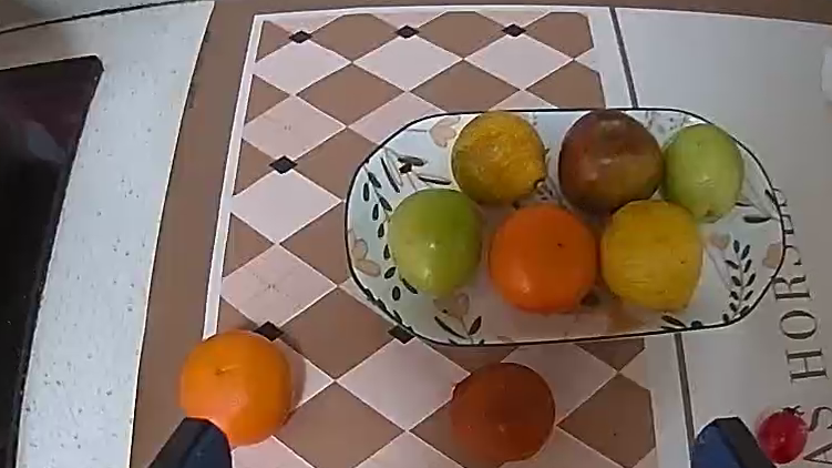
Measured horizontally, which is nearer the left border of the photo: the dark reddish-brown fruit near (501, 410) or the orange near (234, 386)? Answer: the orange
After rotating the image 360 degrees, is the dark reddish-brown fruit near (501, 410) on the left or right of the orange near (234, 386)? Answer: right
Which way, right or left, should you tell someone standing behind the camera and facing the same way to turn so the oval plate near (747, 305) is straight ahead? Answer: right
